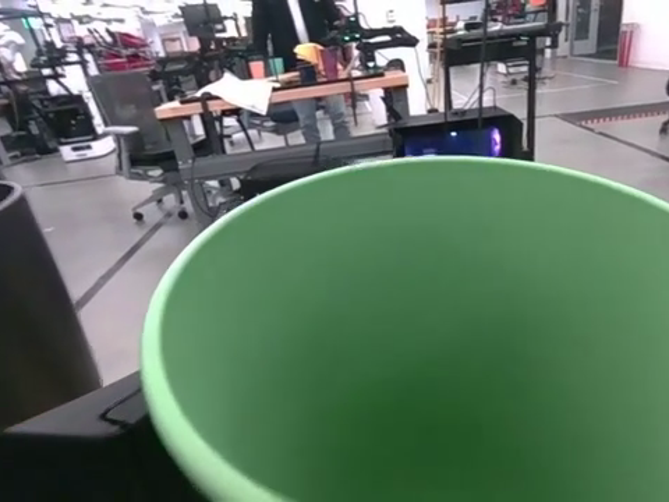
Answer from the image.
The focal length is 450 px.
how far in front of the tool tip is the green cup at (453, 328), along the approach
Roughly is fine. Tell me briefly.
Something like 9 mm.

